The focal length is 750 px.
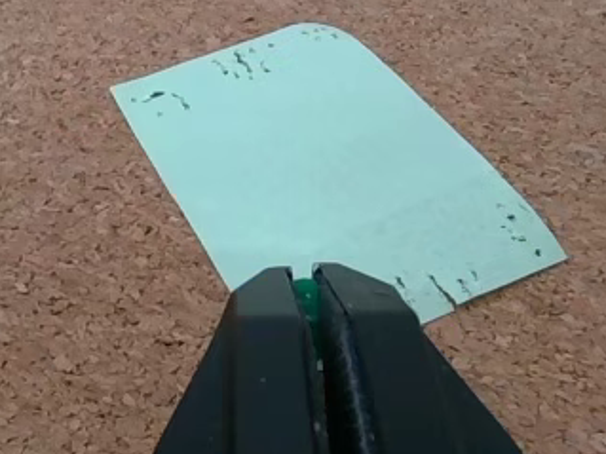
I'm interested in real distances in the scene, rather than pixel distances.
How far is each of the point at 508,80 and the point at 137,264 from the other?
0.08m

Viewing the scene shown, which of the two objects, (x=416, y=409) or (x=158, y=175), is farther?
(x=158, y=175)

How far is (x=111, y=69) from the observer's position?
0.497 ft

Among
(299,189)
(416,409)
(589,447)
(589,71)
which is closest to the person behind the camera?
(416,409)

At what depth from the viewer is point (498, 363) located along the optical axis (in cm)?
10.6

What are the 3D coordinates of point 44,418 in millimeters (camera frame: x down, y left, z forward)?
(26, 34, 96)

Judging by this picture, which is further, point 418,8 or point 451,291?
point 418,8

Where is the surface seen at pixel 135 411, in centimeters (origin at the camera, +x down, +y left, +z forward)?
(2.5, 2.2, 9.8)

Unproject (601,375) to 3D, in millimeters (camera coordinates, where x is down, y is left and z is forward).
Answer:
(20, -40, 106)

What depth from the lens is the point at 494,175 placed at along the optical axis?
13.3cm

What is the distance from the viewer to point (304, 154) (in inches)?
5.30

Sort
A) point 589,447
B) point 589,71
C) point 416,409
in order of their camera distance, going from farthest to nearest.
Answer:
point 589,71, point 589,447, point 416,409

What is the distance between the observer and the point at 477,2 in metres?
0.17

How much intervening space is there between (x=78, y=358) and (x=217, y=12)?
9.4 centimetres

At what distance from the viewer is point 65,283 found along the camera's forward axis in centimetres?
11.2

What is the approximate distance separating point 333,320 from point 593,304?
0.05m

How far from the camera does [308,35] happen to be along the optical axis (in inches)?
6.38

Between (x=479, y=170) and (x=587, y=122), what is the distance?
27 mm

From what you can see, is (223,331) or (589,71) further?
(589,71)

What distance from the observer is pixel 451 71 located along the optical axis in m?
0.15

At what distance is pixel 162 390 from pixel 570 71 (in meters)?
0.11

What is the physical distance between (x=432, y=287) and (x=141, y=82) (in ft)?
0.24

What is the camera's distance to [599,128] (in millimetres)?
143
